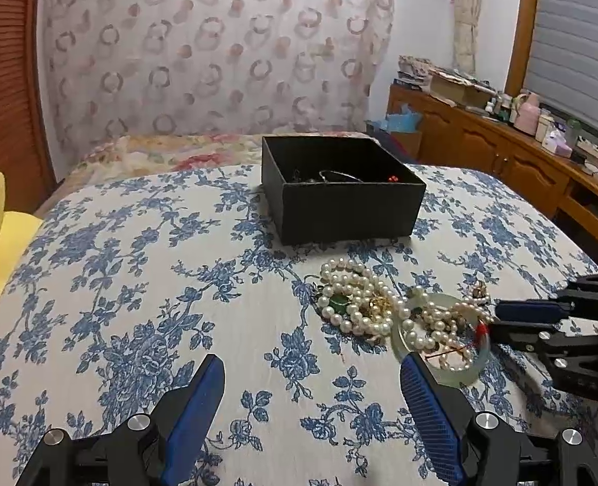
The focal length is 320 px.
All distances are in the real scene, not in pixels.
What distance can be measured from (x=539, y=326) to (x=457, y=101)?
1.830 meters

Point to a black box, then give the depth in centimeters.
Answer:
(340, 195), 24.9 centimeters

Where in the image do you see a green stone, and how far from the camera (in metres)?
(338,302), 0.208 metres

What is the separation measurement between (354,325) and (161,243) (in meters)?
0.177

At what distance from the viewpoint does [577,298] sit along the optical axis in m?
0.158

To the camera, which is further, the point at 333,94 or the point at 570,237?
the point at 333,94

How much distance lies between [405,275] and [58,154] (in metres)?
2.358

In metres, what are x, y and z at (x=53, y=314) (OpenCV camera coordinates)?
(-0.188, 0.047, 0.184)

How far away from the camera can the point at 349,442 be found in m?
0.135

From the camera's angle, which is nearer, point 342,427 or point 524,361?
point 342,427

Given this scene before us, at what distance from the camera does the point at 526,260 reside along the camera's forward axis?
11.18 inches

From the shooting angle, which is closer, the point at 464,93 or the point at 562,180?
the point at 562,180

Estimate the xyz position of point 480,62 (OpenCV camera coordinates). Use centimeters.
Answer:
(122.5, -130.8, 168.7)

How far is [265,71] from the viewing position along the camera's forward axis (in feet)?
6.126

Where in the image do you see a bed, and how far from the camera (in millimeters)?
(118,288), 214 millimeters

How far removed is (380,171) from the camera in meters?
0.336

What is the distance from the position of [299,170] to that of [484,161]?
1.486 m

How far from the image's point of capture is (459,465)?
5.5 cm

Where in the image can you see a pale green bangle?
(443,378)

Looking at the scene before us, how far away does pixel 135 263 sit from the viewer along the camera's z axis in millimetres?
237

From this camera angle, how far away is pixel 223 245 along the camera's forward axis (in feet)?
0.863

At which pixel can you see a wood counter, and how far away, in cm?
(495, 148), 134.7 cm
